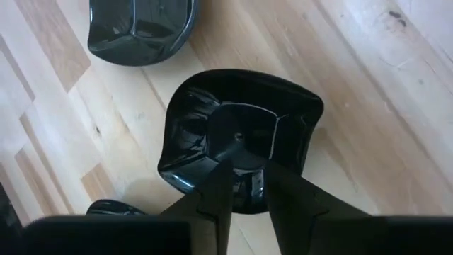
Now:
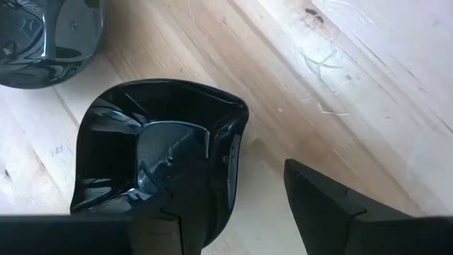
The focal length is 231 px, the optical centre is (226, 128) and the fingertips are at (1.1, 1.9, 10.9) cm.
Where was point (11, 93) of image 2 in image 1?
[102, 65]
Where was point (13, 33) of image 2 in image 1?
[123, 12]
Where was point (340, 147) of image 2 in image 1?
[397, 144]
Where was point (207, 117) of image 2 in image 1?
[280, 106]
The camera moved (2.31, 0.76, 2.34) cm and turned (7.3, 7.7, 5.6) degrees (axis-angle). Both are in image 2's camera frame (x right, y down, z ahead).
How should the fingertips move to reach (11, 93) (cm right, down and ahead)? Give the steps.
In image 1: (102, 65)
Lens distortion: small
Without the rotation = (102, 65) rotated by (-7.3, -7.7, -5.6) degrees = (58, 106)
Disparity in x = 58 − 11 = 47 px
Pixels from centre = 58 − 226 = -168 px
Depth = (focal length × move right − pixels from centre × move ahead) ÷ disparity = (231 × 2.31 − (-168) × 2.34) ÷ 47 = (533.61 − (-393.12)) ÷ 47 = 926.73 ÷ 47 = 19.7 cm
Right of the camera ≈ -18.6 cm
Down from the camera ≈ -3.0 cm
From the fingertips = (right, down, depth) − fingertips = (-18.6, -3.0, 19.7) − (1.1, 1.9, 10.9) = (-19.7, -4.9, 8.8) cm
Between the fingers? no
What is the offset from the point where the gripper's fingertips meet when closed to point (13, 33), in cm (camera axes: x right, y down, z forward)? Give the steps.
In image 1: (123, 12)
Lens distortion: small
Without the rotation = (123, 12) rotated by (-7.3, -7.7, -5.6) degrees = (80, 52)
Disparity in x = 80 − 13 = 67 px
Pixels from centre = 80 − 226 = -146 px
Depth = (focal length × move right − pixels from centre × move ahead) ÷ disparity = (231 × 2.31 − (-146) × 2.34) ÷ 67 = (533.61 − (-341.64)) ÷ 67 = 875.25 ÷ 67 = 13.1 cm
Right of the camera = (x − centre x) × depth ÷ focal length = (13 − 226) × 13.1 ÷ 231 = -12.1 cm
Down from the camera = (y − centre y) × depth ÷ focal length = (33 − 128) × 13.1 ÷ 231 = -5.4 cm
From the fingertips = (right, down, depth) − fingertips = (-12.1, -5.4, 13.1) − (1.1, 1.9, 10.9) = (-13.2, -7.3, 2.2) cm
Between the fingers? no
